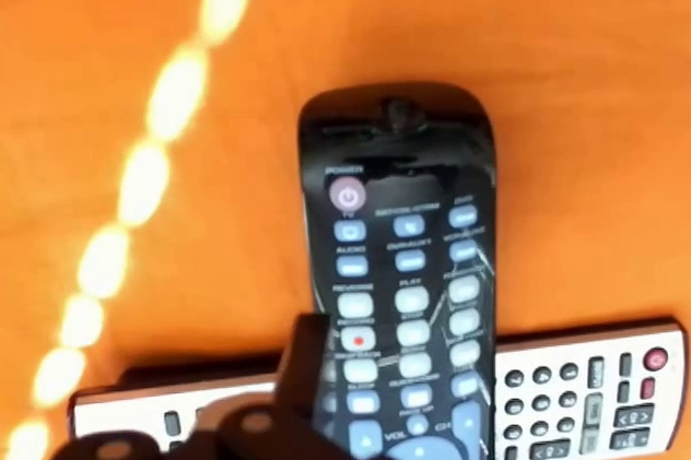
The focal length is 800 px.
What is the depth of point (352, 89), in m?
0.200
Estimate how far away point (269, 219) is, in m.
0.225
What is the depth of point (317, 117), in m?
0.191
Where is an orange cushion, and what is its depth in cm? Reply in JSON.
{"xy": [628, 54], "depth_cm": 21.5}
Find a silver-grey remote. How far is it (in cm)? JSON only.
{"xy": [588, 402], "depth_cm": 25.4}
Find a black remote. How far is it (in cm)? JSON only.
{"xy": [401, 163], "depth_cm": 19.0}
